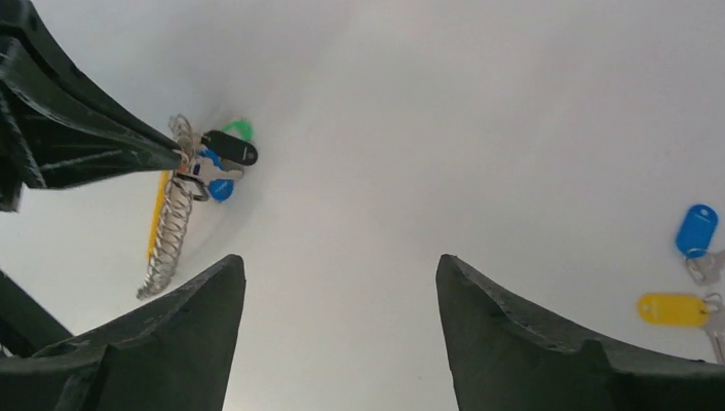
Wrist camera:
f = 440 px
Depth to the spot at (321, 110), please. 40.1 centimeters.
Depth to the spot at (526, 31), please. 42.1 centimeters.
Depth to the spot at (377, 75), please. 41.1 centimeters.
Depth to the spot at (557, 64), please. 41.0 centimeters.
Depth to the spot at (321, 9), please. 43.4 centimeters.
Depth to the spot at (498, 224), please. 36.8 centimeters.
